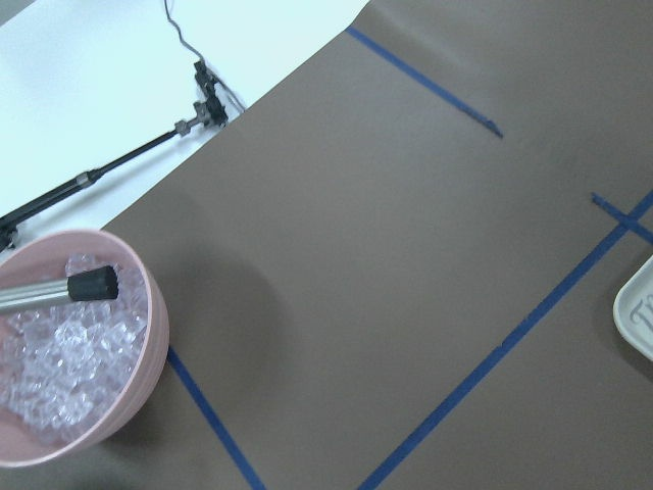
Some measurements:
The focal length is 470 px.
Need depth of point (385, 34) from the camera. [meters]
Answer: 0.617 meters.
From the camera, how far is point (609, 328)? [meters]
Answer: 0.414 meters.
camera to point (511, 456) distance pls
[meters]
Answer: 0.385 meters.
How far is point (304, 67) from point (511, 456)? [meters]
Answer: 0.494 meters.
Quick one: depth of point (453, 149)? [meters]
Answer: 0.520 meters.
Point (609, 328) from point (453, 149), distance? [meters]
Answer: 0.234 meters.
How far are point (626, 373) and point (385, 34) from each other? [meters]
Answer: 0.475 meters.
